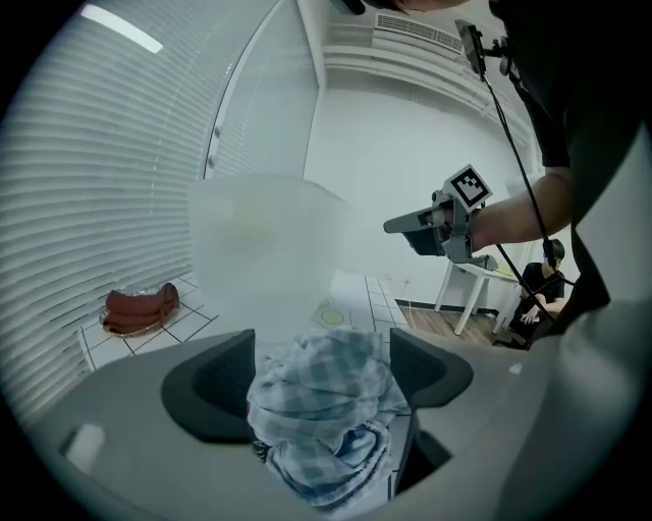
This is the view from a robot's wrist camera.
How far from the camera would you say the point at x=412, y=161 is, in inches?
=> Roughly 56.7 in.
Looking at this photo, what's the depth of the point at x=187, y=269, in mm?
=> Roughly 404 mm.
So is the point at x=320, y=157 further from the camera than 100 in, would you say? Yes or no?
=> No.
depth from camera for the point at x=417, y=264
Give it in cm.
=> Roughly 174.4 cm.
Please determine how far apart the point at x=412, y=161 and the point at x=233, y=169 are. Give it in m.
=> Roughly 1.807 m.
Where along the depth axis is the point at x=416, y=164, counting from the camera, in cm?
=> Roughly 144.1 cm.
